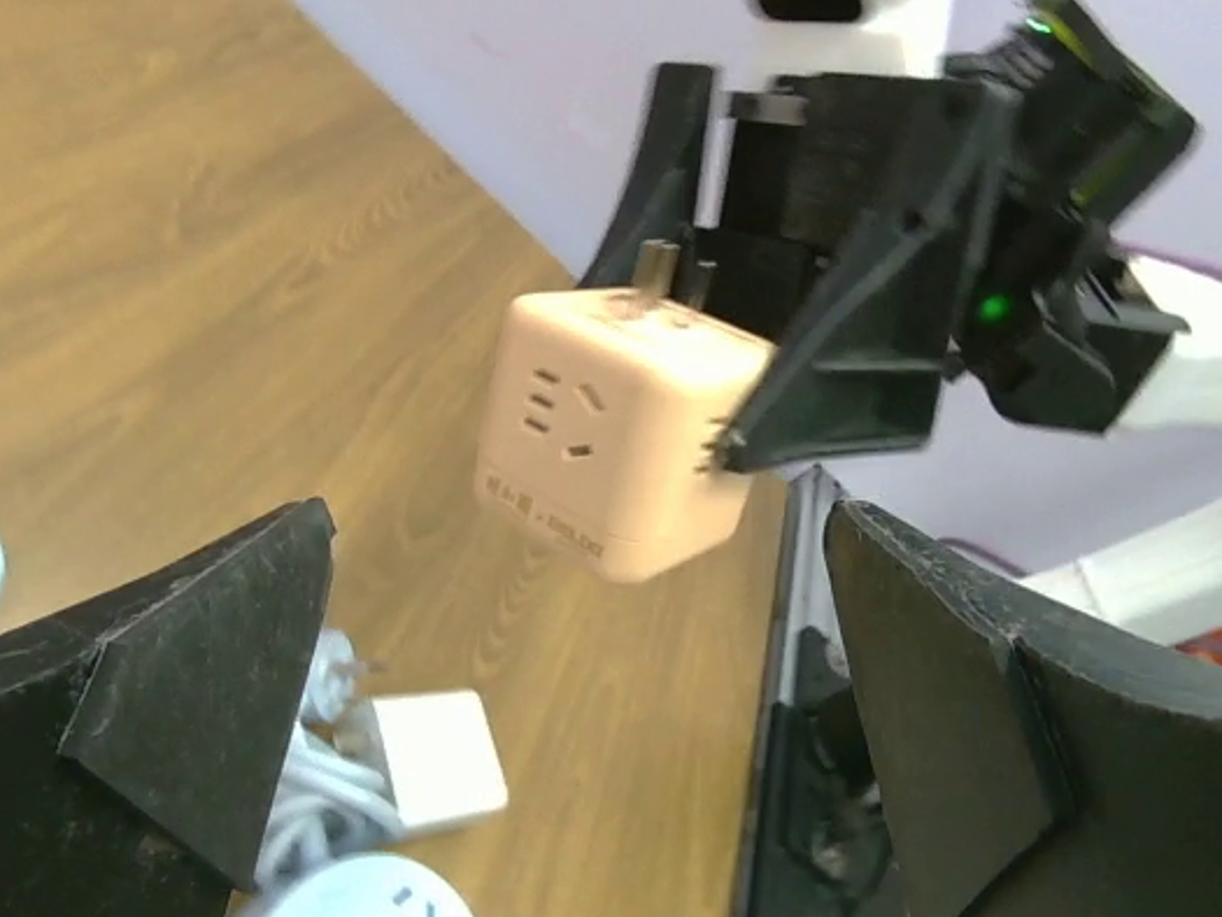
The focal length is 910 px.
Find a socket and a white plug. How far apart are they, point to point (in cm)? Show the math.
Socket: at (620, 382), depth: about 20.2 cm
White plug: at (371, 906), depth: about 31.6 cm
Difference in the image plane: about 19.9 cm
Depth difference = 31.6 - 20.2 = 11.4 cm
Distance = sqrt(difference in the image plane^2 + depth difference^2) = sqrt(19.9^2 + 11.4^2) = 22.9 cm
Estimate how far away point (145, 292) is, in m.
0.456
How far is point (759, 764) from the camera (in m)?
0.571
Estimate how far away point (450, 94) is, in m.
0.773
